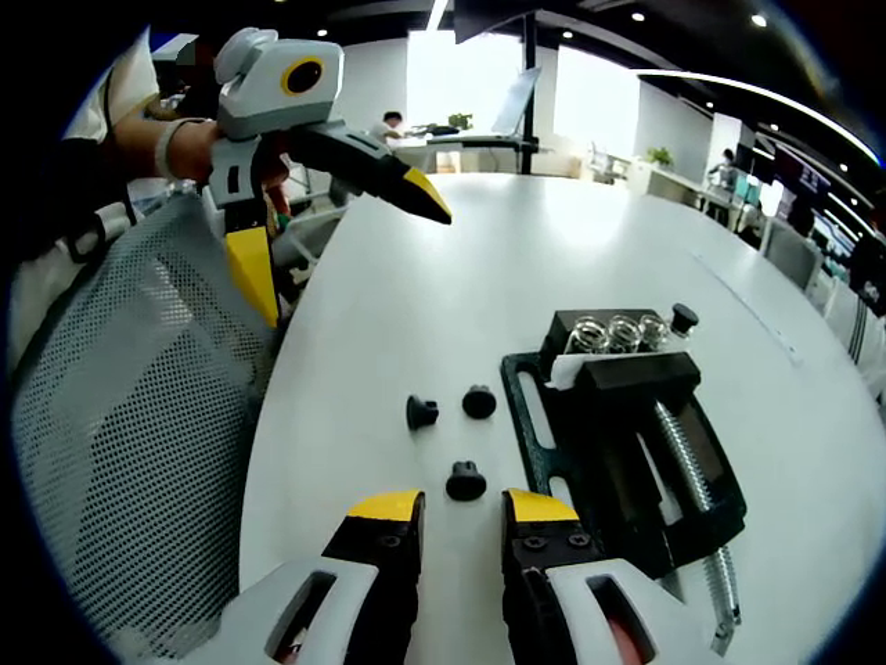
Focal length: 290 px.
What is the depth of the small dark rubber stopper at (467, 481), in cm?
13.0
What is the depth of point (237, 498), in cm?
14.1
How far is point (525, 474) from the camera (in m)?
0.14
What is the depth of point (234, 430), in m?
0.17
